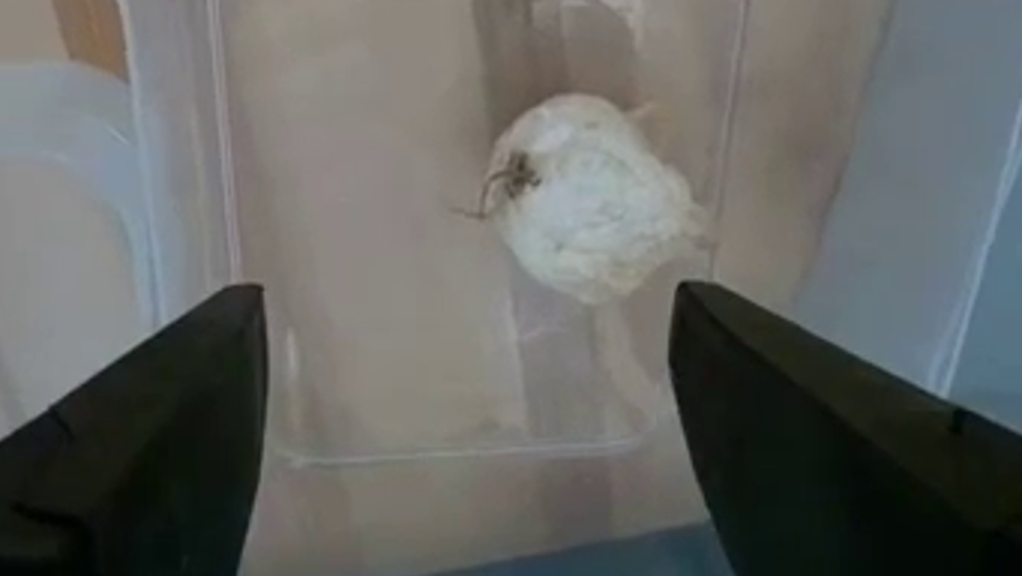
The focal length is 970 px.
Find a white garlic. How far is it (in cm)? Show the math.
Pixel: (591, 208)
Endpoints: (521, 116), (646, 277)
Size in pixels = sqrt((646 - 521)^2 + (277 - 116)^2) = 204 px
Actual size ≈ 4.2 cm
Depth = focal length * actual size / size in pixels = 970 * 4.2 / 204 = 20.0 cm
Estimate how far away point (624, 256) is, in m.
0.20
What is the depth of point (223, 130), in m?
0.22
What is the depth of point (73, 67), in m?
0.21
